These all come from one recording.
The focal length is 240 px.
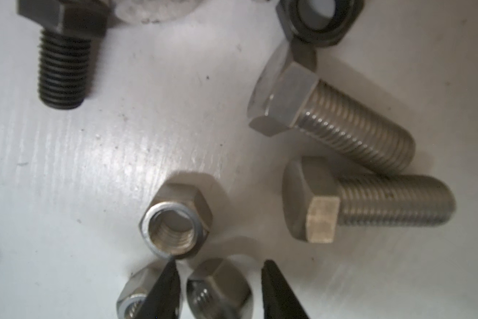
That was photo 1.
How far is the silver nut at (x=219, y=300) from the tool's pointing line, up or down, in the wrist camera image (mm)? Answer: Down: 3 mm
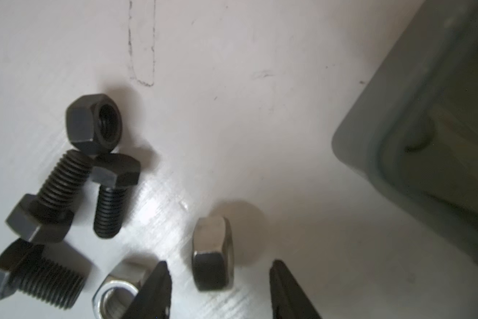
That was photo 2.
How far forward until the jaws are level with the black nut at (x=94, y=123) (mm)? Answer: 23 mm
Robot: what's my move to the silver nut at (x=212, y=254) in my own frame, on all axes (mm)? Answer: Left: 2 mm; up: 16 mm; back: 3 mm
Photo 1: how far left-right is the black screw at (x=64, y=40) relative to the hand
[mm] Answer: Left: 46 mm
